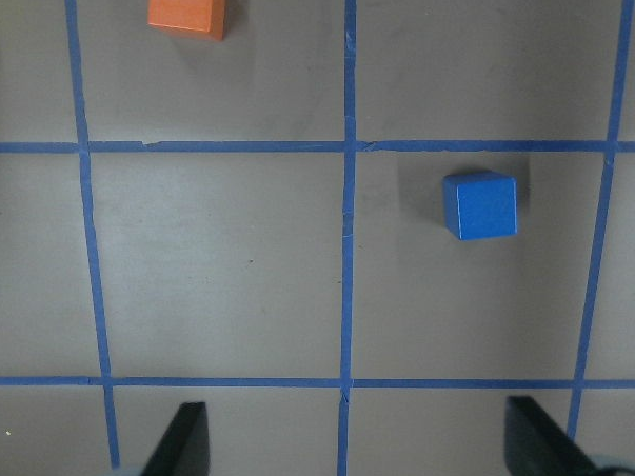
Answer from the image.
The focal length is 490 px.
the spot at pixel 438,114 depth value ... 44 centimeters.
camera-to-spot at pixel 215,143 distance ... 45 centimeters.
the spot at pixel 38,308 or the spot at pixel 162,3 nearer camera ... The spot at pixel 162,3.
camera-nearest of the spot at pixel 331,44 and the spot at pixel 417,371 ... The spot at pixel 331,44.
